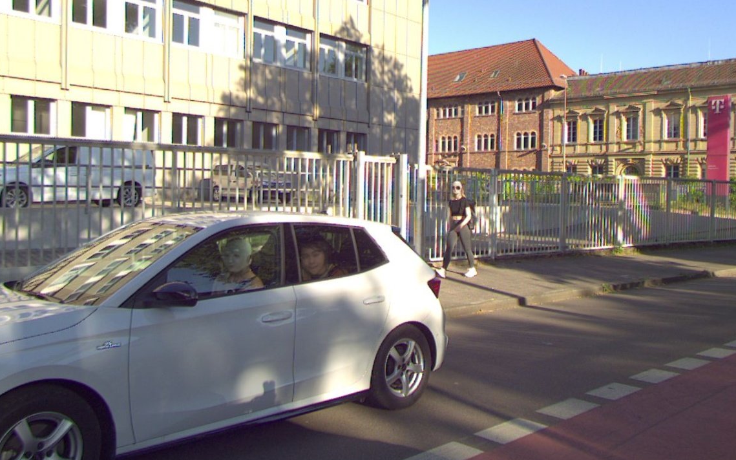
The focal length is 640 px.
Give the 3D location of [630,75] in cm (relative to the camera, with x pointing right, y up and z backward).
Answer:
(2421, 1383, -5980)

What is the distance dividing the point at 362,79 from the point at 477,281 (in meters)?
29.9

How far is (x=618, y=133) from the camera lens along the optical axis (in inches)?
2261

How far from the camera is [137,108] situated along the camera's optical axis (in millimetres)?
28175

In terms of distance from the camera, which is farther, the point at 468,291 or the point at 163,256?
the point at 468,291

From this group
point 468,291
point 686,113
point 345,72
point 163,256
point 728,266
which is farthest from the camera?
point 686,113

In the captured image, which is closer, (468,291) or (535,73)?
(468,291)

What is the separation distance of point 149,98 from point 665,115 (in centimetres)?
4401

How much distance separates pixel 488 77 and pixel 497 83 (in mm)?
2002

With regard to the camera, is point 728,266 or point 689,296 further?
point 728,266

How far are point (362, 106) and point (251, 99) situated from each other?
28.2 feet

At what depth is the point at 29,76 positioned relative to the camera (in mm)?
24345

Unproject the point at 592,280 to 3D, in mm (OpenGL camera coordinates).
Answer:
(3902, -839, -11466)

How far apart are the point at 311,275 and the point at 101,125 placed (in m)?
25.5

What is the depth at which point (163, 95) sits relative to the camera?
28.7 metres

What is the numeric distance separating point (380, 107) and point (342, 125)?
12.1 ft

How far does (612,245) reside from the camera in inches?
647

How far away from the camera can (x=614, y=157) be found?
57.7 m

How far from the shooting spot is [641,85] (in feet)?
184

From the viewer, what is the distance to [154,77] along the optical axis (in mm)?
28368

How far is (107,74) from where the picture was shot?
87.4ft

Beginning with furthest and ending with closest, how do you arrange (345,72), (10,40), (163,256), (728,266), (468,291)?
1. (345,72)
2. (10,40)
3. (728,266)
4. (468,291)
5. (163,256)

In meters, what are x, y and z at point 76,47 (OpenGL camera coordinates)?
(-12.12, 7.26, -25.75)
